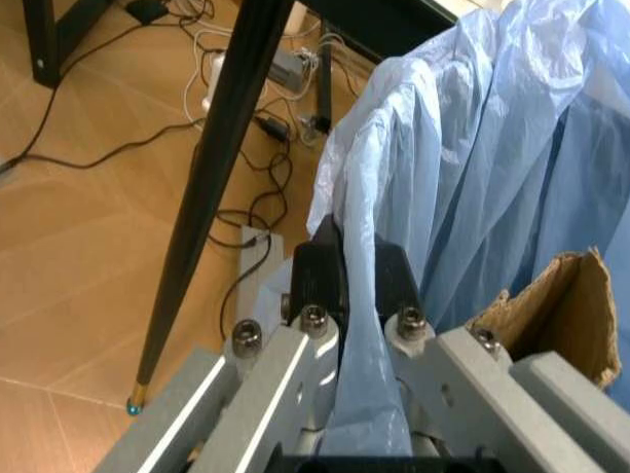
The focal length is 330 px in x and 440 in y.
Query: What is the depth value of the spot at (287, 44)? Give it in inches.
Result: 68.8 in.
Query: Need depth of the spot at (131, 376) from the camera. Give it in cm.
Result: 72.8 cm.
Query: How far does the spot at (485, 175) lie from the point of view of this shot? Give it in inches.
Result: 6.2 in.
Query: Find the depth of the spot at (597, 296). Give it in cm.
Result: 9.7 cm.
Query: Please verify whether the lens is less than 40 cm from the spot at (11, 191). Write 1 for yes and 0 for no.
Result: 0
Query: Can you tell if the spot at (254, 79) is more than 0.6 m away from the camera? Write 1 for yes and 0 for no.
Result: 0
